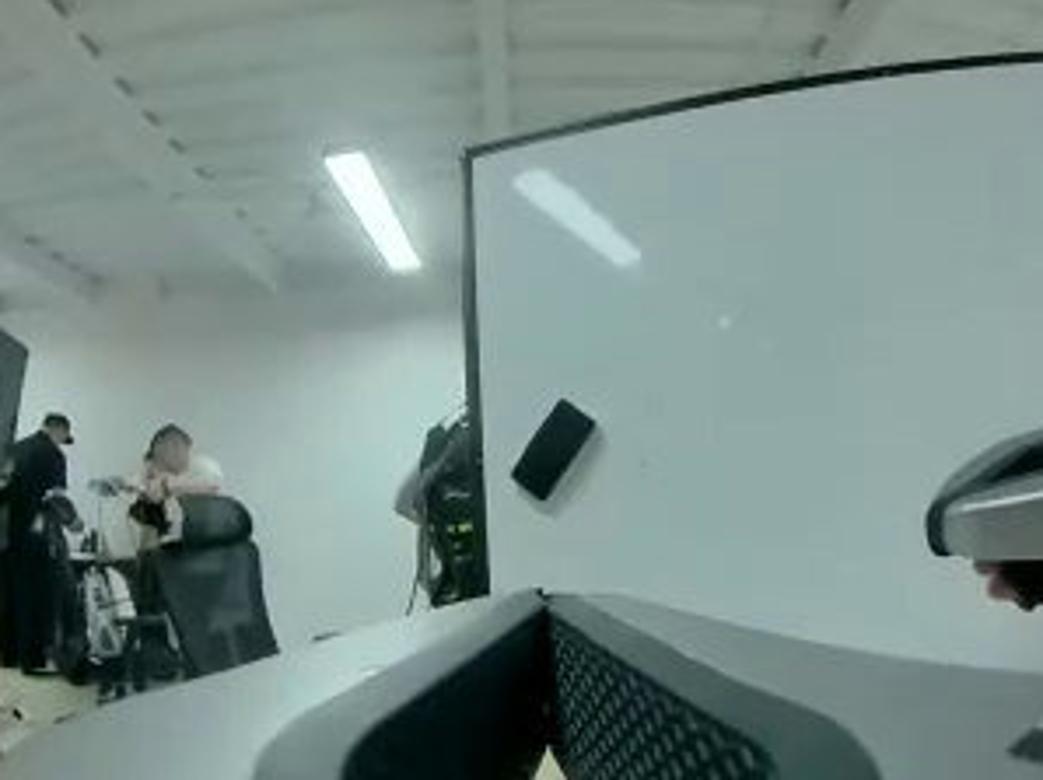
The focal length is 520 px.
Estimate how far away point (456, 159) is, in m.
2.824
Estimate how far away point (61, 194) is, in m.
2.556
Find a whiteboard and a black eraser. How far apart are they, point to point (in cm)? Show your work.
Whiteboard: pixel (908, 313), depth ≈ 54.6 cm
Black eraser: pixel (551, 452), depth ≈ 58.3 cm
Gap across the image ≈ 44.7 cm
Depth gap = 58.3 − 54.6 = 3.7 cm
Distance = √(gap across the image² + depth gap²) = √(44.7² + 3.7²) = 44.9 cm
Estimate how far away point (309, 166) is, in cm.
275.7
